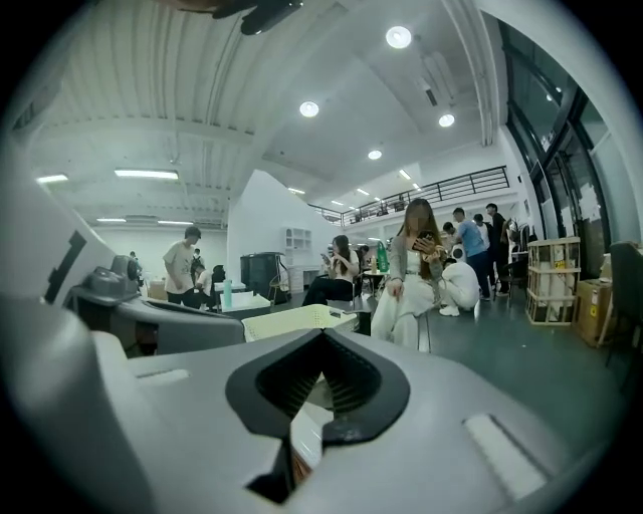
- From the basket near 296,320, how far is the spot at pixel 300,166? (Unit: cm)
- 719.2 centimetres
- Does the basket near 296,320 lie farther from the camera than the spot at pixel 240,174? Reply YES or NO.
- NO
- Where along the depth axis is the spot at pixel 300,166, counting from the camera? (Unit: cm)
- 628.3 centimetres
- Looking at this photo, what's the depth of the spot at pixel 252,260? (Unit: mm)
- 2825 millimetres
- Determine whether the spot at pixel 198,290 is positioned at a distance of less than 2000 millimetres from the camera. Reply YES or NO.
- NO
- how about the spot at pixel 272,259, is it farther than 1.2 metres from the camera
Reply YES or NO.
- YES
